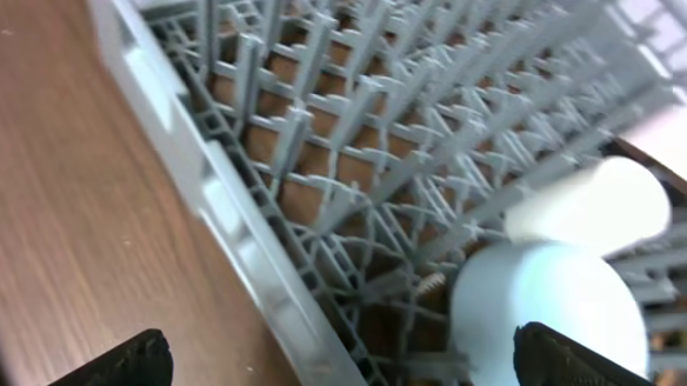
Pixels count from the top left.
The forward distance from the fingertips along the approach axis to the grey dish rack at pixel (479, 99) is 0.295 m.
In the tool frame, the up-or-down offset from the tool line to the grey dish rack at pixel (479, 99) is 0.011 m up.
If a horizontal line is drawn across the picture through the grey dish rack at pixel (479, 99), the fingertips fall below it.
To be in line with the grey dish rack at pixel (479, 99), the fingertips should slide 0.132 m to the right.
